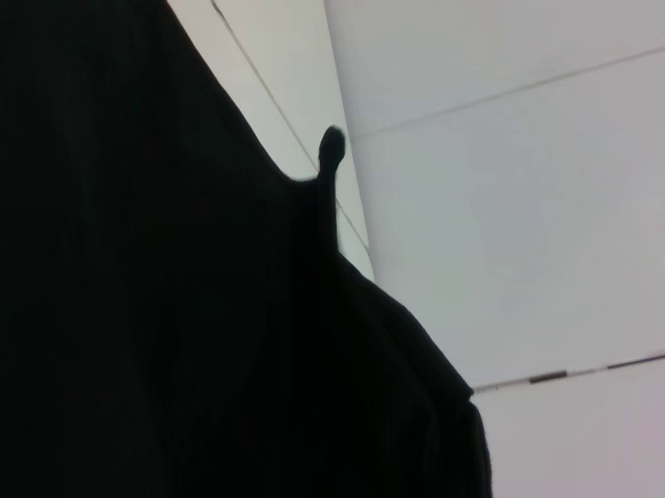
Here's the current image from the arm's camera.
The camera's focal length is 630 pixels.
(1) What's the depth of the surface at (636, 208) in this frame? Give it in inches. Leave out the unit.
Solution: 30.4
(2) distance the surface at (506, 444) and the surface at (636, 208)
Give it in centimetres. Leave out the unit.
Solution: 32.5
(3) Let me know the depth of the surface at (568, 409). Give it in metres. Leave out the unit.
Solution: 0.728
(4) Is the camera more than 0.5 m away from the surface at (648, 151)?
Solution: Yes
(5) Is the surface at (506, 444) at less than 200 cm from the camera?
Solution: Yes
